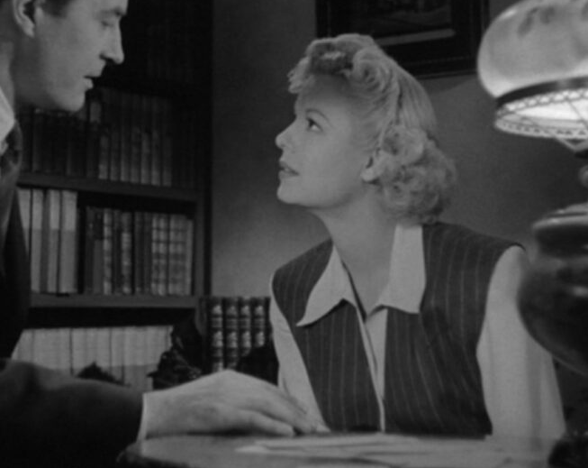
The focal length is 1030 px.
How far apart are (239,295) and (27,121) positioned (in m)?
0.95

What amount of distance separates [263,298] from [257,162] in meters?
0.54

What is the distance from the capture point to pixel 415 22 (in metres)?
3.04

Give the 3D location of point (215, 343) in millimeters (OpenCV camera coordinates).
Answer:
(-223, 310, 2948)

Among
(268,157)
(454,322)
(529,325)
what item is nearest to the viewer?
(529,325)

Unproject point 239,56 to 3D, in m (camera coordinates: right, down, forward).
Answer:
(-0.18, -0.59, 3.42)

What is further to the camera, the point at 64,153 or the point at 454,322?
the point at 64,153

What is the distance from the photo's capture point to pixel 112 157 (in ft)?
9.87

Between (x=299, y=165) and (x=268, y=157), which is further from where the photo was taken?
(x=268, y=157)

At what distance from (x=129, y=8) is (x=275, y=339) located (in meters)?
1.55

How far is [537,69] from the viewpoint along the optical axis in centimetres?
114

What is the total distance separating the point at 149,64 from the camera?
316 cm

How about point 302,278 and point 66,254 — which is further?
point 66,254

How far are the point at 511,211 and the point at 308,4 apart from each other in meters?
0.95

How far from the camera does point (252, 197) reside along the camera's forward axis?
336cm

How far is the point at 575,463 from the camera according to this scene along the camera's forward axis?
1081 millimetres

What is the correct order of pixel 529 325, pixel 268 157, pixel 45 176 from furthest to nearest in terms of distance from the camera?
pixel 268 157
pixel 45 176
pixel 529 325

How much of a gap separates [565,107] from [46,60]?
2.43ft

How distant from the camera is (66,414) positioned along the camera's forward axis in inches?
43.8

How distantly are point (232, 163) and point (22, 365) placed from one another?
7.59ft

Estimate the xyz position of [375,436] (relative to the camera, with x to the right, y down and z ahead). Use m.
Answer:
(0.10, 0.25, 1.31)

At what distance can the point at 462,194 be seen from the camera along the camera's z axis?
299 cm

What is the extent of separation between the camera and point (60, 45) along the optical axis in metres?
1.53
